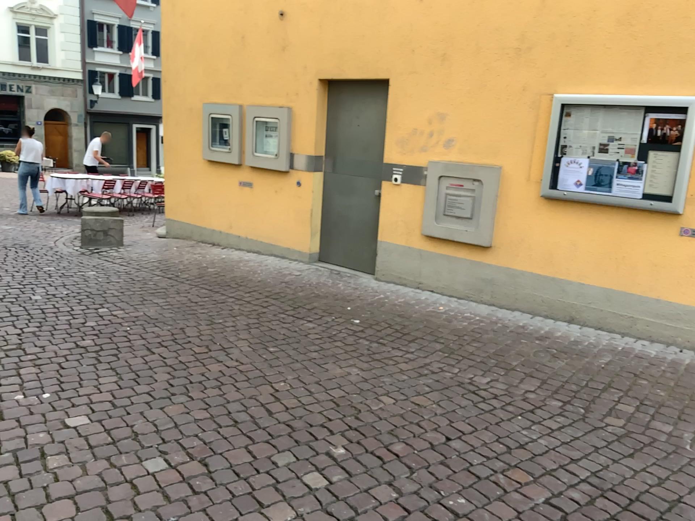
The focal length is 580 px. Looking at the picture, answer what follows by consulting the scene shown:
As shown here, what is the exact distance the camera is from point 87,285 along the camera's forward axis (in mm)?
4980

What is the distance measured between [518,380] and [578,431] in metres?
0.62

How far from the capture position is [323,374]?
3.37 metres

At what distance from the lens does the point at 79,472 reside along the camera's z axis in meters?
2.27

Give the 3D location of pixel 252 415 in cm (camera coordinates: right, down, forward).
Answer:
(-43, 75, 282)

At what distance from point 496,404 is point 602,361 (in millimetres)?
1130

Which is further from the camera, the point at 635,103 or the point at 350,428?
the point at 635,103

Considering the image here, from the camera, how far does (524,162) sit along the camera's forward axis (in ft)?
16.4

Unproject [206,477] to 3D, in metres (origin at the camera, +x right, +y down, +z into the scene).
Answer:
(-0.54, 0.86, 2.30)

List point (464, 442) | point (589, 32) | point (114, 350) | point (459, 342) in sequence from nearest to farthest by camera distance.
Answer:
point (464, 442), point (114, 350), point (459, 342), point (589, 32)

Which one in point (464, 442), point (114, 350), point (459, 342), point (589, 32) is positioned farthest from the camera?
point (589, 32)

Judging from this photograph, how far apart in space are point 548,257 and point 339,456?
10.1 ft

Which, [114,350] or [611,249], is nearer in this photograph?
[114,350]

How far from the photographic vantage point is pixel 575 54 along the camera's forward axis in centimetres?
453

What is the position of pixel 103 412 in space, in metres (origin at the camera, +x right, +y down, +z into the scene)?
(-1.13, 0.72, 2.75)

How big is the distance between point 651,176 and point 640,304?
3.20 feet

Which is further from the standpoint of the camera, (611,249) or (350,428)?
(611,249)

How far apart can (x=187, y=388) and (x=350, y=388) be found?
2.88 feet

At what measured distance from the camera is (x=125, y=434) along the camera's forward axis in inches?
101

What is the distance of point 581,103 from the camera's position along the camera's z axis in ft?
14.6

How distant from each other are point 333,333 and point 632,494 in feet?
7.16

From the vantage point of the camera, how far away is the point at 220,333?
13.0 ft

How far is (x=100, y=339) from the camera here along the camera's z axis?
3691 millimetres
